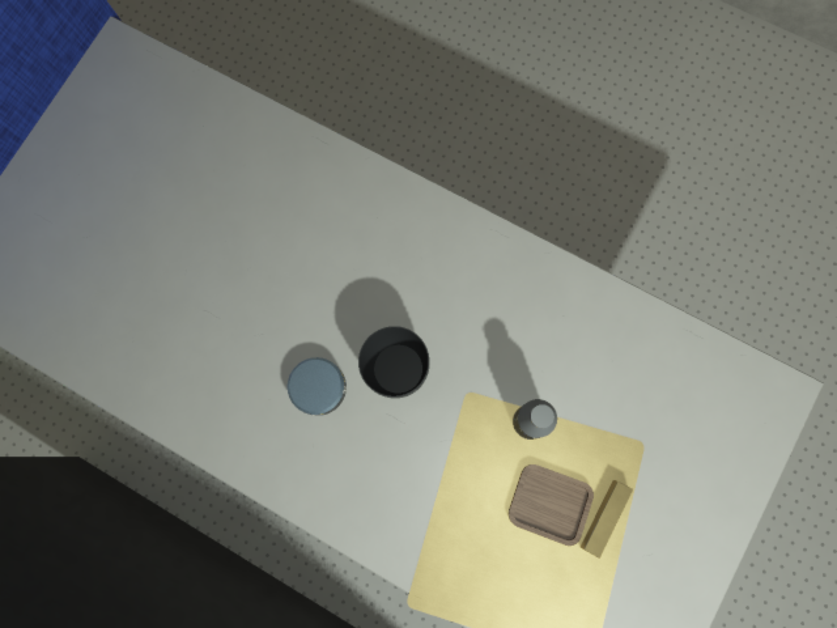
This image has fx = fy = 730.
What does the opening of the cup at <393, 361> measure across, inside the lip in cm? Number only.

9.7

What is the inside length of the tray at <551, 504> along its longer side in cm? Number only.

9.2

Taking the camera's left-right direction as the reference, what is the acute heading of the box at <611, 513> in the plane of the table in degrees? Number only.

61

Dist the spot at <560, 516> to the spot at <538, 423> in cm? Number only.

19.8

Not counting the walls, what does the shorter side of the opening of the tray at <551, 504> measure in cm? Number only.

7.8

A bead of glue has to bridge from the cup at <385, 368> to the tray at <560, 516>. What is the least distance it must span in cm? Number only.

19.2

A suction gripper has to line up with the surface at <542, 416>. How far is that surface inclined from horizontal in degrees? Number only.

0

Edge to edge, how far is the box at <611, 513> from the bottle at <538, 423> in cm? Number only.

11.9

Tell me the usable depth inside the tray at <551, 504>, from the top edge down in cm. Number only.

0.8

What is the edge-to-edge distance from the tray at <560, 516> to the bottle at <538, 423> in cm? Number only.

3.6

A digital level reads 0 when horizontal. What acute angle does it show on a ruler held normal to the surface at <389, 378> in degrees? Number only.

90

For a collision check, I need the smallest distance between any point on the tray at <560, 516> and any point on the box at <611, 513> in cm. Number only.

0.7

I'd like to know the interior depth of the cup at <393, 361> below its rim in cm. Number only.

8.8

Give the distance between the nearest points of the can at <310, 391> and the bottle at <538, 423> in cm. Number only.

25.4

